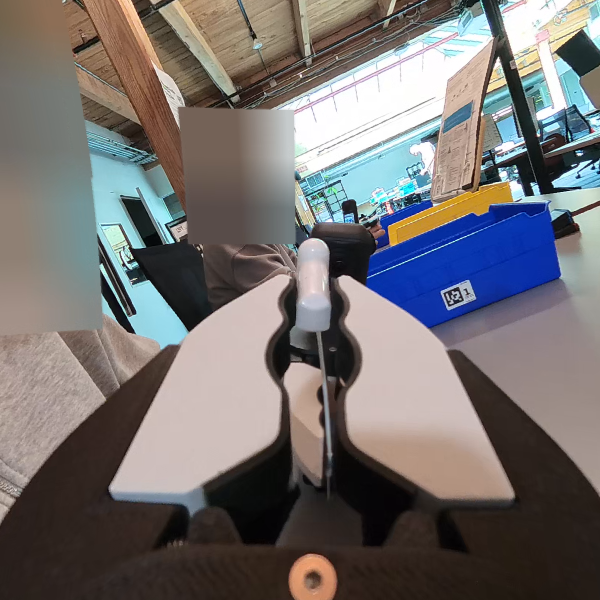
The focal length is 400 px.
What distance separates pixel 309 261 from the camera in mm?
143

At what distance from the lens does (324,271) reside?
0.14 m

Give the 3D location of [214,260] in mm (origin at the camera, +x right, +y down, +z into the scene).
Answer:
(-259, -123, 1263)

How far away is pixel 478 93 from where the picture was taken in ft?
4.03

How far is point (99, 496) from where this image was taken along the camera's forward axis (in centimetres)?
6.5

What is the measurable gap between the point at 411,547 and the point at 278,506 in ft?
0.97

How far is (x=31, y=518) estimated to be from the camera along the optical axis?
0.203ft

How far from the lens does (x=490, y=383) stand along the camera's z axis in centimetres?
8.6

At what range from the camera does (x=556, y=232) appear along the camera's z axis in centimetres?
70.0

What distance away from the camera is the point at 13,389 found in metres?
0.28

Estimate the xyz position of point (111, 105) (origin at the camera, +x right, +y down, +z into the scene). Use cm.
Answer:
(-213.5, -223.5, 473.6)

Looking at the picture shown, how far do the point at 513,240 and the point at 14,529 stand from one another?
0.56m

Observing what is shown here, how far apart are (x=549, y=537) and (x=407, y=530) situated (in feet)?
0.07

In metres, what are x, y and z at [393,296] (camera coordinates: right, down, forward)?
(0.130, -0.005, 0.543)

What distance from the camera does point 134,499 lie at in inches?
2.53

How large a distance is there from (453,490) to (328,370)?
0.21m
